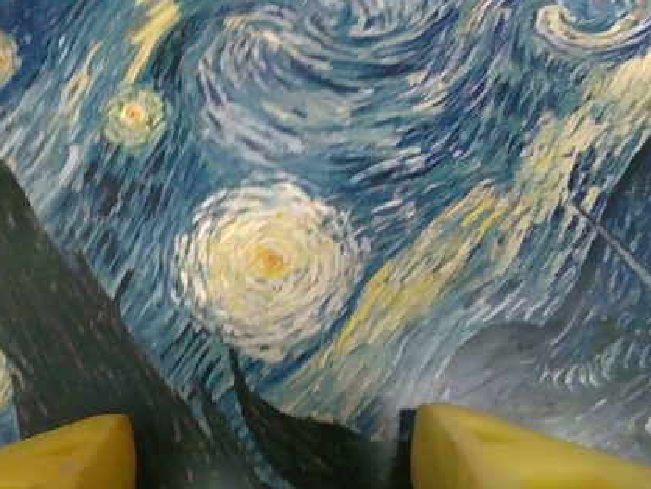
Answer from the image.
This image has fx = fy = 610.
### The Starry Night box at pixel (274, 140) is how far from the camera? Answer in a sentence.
The distance between the lens and the Starry Night box at pixel (274, 140) is 12.3 centimeters.

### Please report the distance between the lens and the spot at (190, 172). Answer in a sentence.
From the lens, the spot at (190, 172) is about 11.9 centimeters away.

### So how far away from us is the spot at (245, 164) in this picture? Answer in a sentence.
The spot at (245, 164) appears at a camera distance of 12.0 centimeters.

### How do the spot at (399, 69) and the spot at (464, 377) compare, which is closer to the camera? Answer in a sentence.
In the comparison between the spot at (399, 69) and the spot at (464, 377), the closer to the camera is the spot at (464, 377).

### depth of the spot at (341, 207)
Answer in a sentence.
The photo places the spot at (341, 207) at a depth of 11.8 centimeters.

